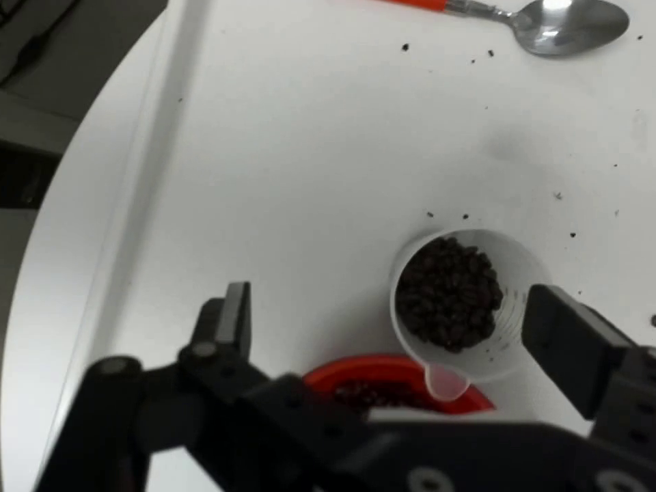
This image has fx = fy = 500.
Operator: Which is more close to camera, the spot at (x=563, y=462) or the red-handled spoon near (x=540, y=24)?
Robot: spot at (x=563, y=462)
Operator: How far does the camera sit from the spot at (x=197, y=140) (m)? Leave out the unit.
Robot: 0.350
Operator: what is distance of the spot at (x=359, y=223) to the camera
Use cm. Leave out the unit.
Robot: 35.3
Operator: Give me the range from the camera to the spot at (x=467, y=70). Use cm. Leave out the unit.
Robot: 34.7
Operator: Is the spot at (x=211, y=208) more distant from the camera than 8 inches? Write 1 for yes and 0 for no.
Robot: 1
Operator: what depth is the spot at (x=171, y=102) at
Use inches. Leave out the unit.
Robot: 13.7
